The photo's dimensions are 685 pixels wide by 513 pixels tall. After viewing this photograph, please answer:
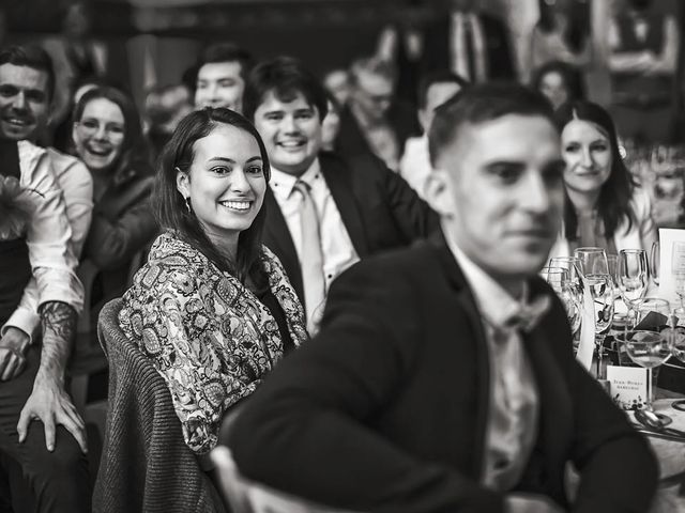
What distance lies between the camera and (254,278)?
237 centimetres

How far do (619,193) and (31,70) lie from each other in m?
1.95

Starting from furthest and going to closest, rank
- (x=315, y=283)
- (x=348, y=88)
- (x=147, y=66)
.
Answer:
1. (x=147, y=66)
2. (x=348, y=88)
3. (x=315, y=283)

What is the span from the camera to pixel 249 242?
240cm

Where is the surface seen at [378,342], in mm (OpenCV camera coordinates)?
(46, 111, 1187)

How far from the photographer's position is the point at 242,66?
3.84 meters

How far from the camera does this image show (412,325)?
1202 mm

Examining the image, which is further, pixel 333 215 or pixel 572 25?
pixel 572 25

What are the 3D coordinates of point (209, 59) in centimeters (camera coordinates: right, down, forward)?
(-56, -83, 386)

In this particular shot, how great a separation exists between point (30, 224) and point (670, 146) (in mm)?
3486

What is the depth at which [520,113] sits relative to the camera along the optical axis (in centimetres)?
123

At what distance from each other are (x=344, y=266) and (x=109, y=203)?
89 cm

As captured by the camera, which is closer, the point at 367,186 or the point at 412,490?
the point at 412,490

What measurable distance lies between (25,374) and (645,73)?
18.0 ft

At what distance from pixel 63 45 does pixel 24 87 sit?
5.50 meters

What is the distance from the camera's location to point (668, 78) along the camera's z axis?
677 centimetres

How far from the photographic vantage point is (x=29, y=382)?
2.51 m

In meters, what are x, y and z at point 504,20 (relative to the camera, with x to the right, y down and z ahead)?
(1.42, -2.06, 8.08)

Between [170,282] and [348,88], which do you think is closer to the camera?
[170,282]

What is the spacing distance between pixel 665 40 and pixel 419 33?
2.26 meters

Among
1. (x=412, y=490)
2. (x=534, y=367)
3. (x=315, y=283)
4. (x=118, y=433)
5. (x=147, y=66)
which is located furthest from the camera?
(x=147, y=66)

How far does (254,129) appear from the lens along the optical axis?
2297 mm

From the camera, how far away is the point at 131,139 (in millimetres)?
3441
